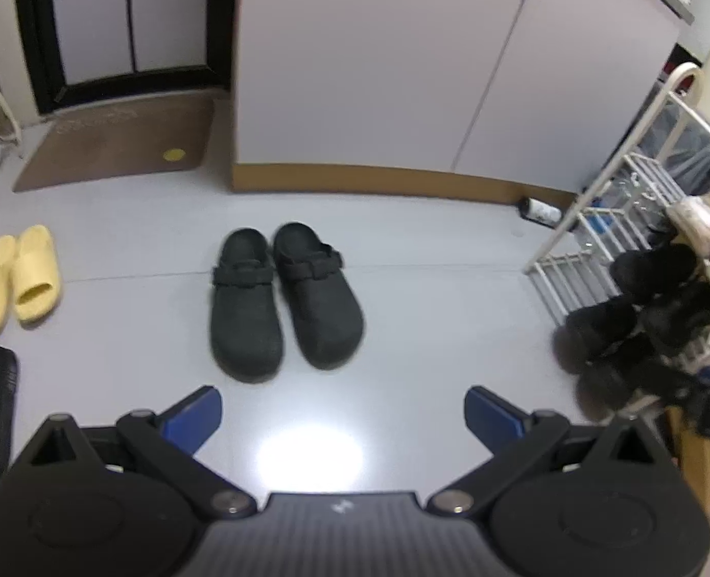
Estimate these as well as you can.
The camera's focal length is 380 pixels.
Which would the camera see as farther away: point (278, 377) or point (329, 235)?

I think point (329, 235).

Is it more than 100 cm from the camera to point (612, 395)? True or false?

False.

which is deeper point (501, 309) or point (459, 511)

Point (501, 309), by depth.

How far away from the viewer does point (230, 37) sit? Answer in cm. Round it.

I'd estimate 89 cm.

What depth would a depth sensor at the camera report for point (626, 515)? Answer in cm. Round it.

It's roughly 5 cm from the lens.

